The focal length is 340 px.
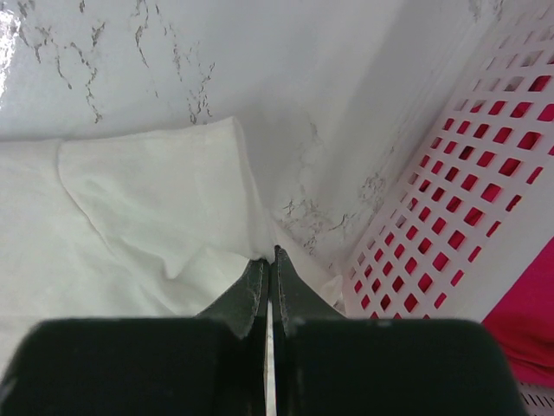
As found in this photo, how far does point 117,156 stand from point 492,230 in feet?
0.511

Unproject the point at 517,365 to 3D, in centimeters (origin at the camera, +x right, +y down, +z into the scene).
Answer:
(17.1, 11.1, 23.7)

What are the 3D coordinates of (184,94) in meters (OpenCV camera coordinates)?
(-0.041, -0.052, 0.154)

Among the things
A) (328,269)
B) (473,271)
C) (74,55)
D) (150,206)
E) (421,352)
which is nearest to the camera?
(421,352)

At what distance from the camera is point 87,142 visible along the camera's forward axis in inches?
5.95

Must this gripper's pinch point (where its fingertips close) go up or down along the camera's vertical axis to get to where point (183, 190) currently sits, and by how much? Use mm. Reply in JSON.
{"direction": "up", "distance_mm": 30}

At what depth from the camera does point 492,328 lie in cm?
24.1

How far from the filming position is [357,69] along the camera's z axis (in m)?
0.168

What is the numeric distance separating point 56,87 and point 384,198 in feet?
0.581

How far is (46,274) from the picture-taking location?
174 millimetres

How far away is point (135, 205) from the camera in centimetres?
16.6

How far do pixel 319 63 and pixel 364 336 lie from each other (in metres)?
0.154

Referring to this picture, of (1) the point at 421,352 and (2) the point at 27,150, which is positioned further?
(2) the point at 27,150

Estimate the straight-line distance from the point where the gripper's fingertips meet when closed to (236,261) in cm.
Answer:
4.3

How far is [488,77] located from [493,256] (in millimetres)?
100

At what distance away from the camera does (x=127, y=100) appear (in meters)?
0.149

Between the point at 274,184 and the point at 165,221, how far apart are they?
0.197 feet

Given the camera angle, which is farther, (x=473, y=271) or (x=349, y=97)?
(x=349, y=97)

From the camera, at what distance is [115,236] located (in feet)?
0.563

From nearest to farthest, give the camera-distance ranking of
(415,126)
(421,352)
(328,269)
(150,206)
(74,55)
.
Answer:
(421,352), (74,55), (150,206), (415,126), (328,269)

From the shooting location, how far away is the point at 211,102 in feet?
0.519

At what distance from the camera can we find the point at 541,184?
0.091 m

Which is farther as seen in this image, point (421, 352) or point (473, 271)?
point (473, 271)

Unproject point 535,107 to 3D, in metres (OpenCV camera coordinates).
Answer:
(0.092, -0.036, 0.119)

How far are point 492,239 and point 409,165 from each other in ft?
0.310

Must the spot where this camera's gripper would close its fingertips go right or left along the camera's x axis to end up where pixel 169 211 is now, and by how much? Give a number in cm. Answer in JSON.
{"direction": "left", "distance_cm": 5.2}

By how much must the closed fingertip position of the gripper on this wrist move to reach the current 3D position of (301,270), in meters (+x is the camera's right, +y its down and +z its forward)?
(0.018, 0.018, 0.062)
